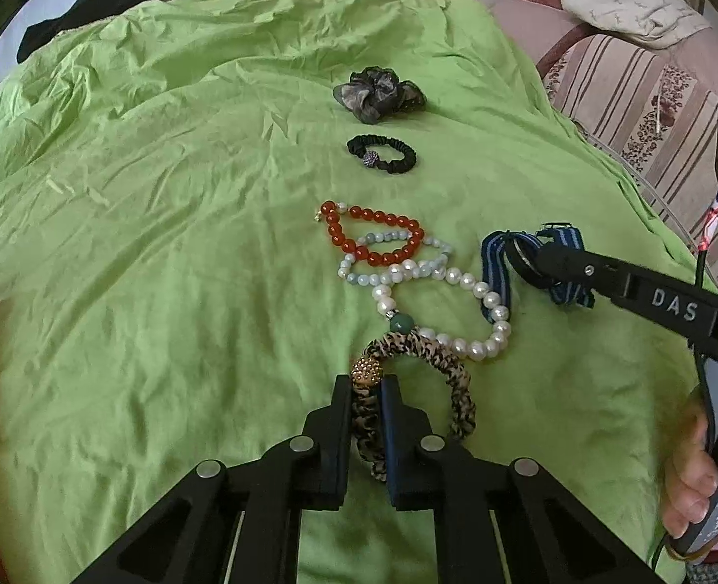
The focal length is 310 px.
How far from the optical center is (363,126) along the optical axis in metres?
0.28

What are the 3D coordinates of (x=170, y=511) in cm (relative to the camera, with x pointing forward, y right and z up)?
(4.6, -4.5, -5.0)

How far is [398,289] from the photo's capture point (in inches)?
6.25

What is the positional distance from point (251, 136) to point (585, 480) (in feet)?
1.10

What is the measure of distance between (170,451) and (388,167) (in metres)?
0.23

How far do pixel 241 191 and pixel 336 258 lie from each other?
0.08m

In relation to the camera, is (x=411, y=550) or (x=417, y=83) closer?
(x=411, y=550)

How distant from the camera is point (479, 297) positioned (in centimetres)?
16.1

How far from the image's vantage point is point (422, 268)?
162 millimetres

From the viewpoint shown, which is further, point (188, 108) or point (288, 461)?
point (188, 108)

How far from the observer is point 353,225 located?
0.598 feet

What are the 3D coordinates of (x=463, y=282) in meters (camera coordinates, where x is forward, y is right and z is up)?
(0.165, 0.059, 0.006)

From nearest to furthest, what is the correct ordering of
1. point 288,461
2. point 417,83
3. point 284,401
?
point 288,461 < point 284,401 < point 417,83

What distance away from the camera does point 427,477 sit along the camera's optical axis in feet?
0.22

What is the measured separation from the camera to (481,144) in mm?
297

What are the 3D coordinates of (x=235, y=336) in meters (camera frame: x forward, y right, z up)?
(0.120, -0.053, -0.018)

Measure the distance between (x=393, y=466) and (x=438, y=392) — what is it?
0.191 ft

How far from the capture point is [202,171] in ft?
0.62

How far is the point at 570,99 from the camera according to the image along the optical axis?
39.2 cm

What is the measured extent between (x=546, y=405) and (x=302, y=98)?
0.38m

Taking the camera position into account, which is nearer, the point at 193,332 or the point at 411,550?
the point at 411,550

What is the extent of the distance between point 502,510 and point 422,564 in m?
0.05

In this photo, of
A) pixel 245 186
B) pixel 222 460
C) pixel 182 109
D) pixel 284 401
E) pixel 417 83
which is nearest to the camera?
pixel 222 460
